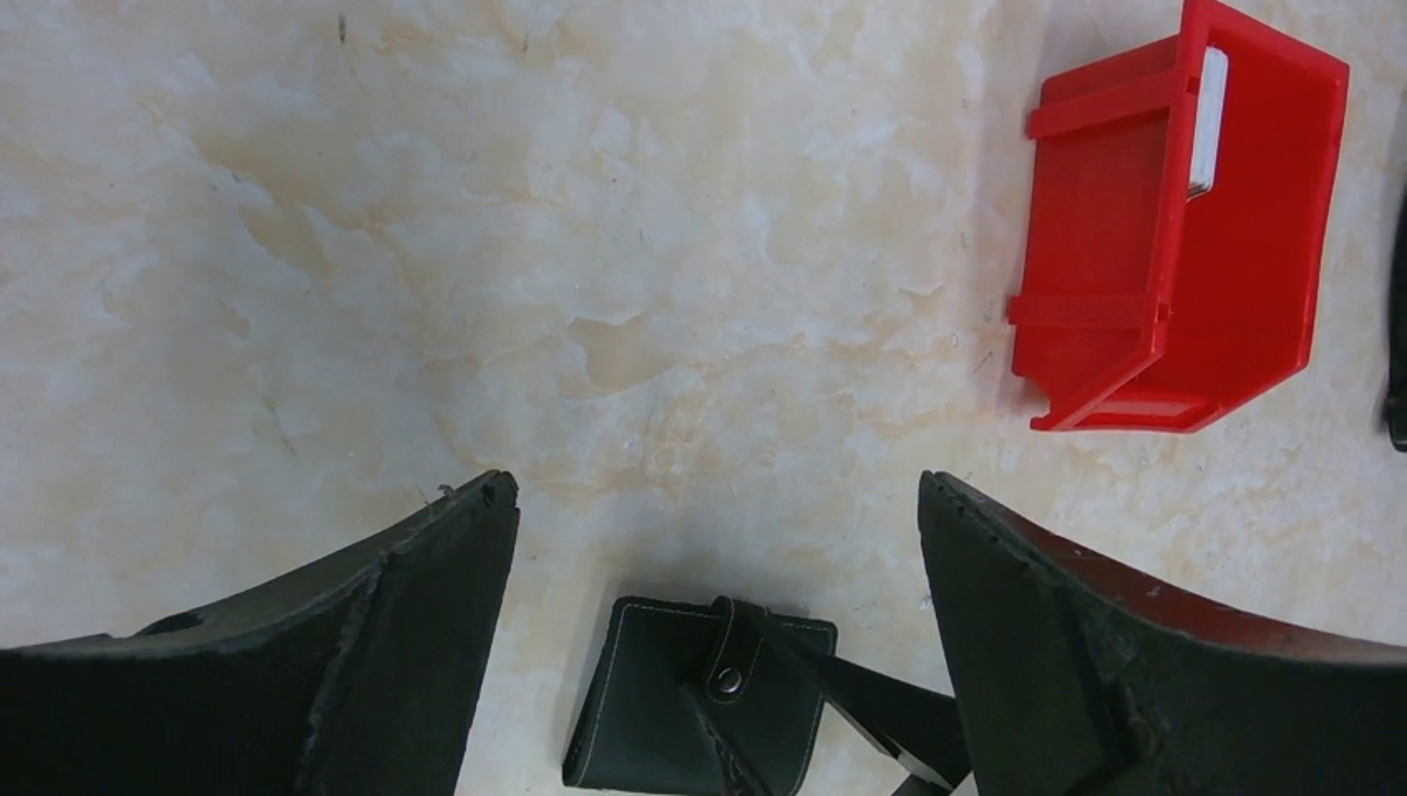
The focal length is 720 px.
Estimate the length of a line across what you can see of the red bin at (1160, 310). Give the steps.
Physical size: about 13.1 cm
Edges: (1033, 205), (1323, 235)
Size in the image = sqrt((1323 - 1033)^2 + (235 - 205)^2) = 292 px
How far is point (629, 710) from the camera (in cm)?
26.9
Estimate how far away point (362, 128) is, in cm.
22.4
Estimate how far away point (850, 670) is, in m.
0.235
